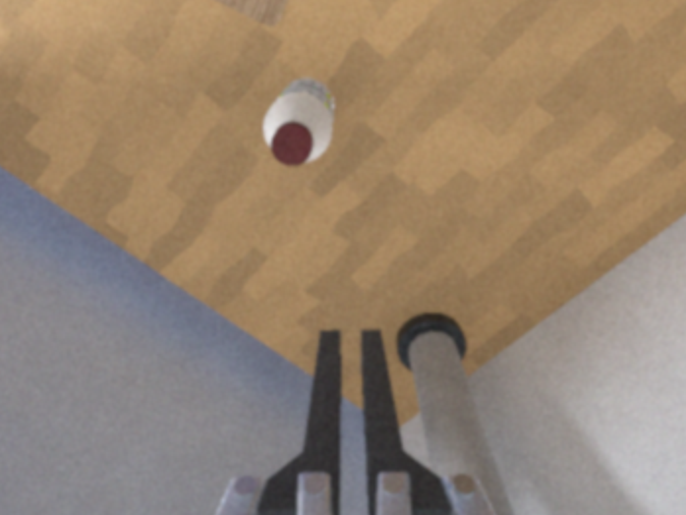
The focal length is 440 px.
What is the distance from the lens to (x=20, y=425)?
390mm

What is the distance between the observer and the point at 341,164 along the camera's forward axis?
47.7cm

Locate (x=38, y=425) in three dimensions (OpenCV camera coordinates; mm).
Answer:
(-268, 145, 399)

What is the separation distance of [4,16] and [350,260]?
1.424 ft

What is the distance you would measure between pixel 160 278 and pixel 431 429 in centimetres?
41.0

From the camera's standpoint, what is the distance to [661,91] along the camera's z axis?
440 mm

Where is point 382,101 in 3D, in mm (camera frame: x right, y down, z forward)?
(41, -165, 443)

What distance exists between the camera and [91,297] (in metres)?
0.521

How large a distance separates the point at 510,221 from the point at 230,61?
35.5 centimetres

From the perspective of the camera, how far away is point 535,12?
15.82 inches

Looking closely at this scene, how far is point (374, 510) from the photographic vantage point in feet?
0.321

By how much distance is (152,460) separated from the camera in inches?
17.83

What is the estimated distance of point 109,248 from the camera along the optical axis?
0.590 meters
